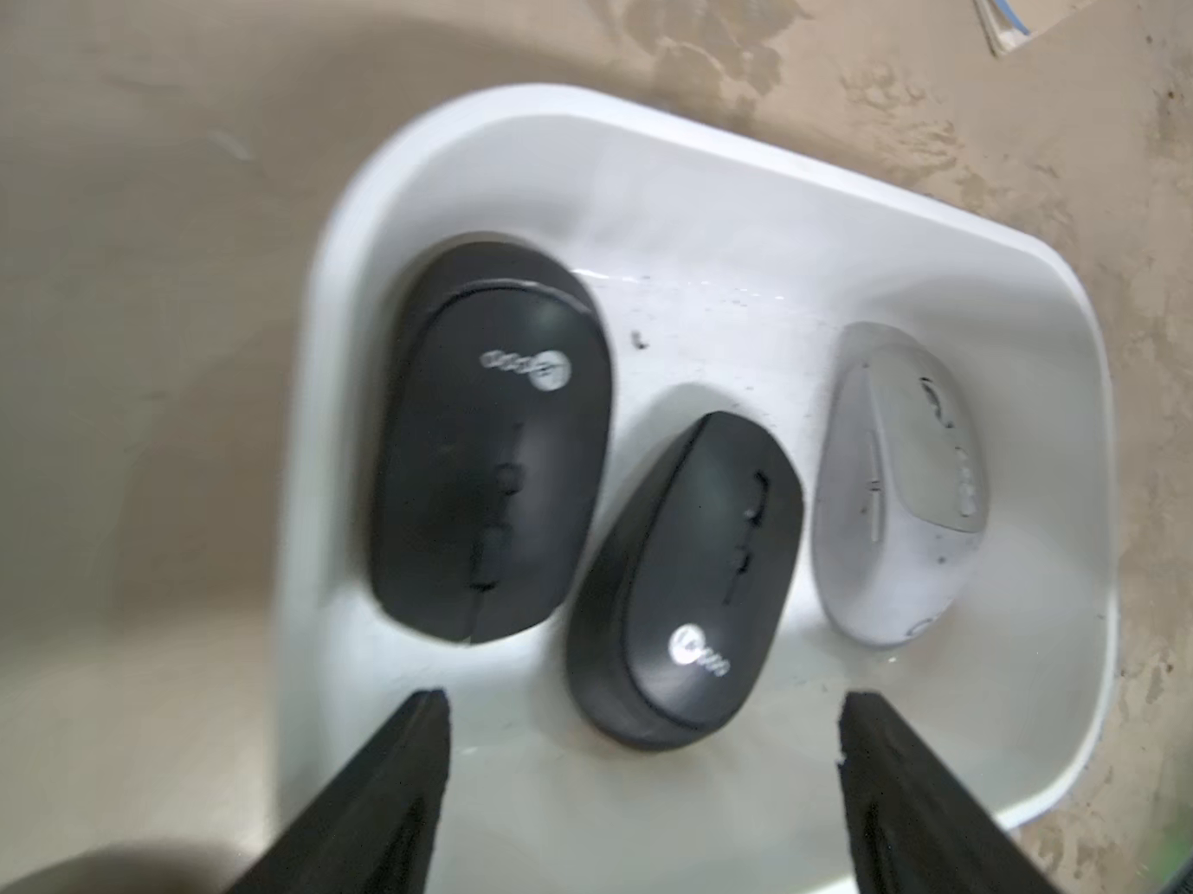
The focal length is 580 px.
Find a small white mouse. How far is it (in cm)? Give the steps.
Position in the image: (899, 512)
Edge pixels: (818, 483), (987, 510)
Size in pixels = √((987 − 818)² + (510 − 483)²) = 171 px
Actual size ≈ 6.0 cm
Distance = focal length × actual size / size in pixels = 580 × 6.0 / 171 = 20.4 cm
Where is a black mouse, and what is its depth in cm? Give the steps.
Position in the image: (501, 379)
Edge pixels: (382, 428), (603, 459)
Size in pixels = √((603 − 382)² + (459 − 428)²) = 223 px
Actual size ≈ 5.1 cm
Distance = focal length × actual size / size in pixels = 580 × 5.1 / 223 = 13.3 cm
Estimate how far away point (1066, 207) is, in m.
0.31
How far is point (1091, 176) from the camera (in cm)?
32.6
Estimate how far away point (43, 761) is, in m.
0.12
